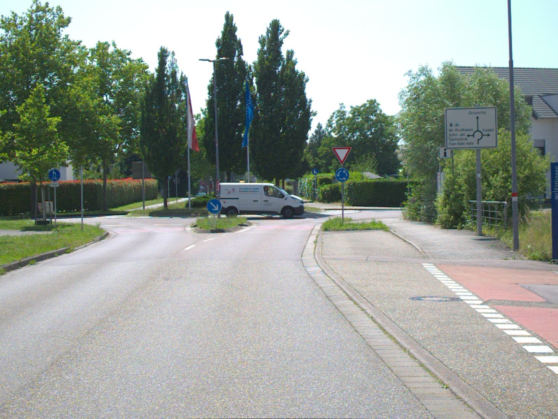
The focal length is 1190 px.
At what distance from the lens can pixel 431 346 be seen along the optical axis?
11835 mm

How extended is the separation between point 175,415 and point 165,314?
23.0ft

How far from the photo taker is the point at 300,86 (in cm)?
7186

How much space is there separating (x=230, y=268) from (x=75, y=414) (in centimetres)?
1534

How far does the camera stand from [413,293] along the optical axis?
18.1m

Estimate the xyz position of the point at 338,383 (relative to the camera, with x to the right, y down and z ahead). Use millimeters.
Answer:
(485, 1401, 9691)

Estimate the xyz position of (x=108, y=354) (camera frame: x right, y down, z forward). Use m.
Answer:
(-1.62, 1.37, 11.34)

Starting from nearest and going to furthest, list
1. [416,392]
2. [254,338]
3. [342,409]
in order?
[342,409]
[416,392]
[254,338]

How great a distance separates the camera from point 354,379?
9.91 metres

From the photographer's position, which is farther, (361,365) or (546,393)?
(361,365)

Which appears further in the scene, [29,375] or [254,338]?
[254,338]

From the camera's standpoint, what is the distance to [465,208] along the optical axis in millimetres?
43211

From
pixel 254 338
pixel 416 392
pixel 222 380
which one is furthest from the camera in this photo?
pixel 254 338

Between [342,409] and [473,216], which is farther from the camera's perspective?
[473,216]

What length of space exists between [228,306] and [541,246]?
1515 cm

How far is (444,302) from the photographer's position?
661 inches

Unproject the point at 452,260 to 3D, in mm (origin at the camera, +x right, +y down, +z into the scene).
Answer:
(3885, 1138, 26815)

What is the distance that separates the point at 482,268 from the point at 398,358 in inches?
551

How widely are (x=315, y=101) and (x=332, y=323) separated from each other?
59.3 m

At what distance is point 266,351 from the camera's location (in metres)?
11.5

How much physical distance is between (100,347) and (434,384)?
148 inches

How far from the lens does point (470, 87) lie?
166 ft

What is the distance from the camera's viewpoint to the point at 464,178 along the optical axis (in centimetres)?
4319
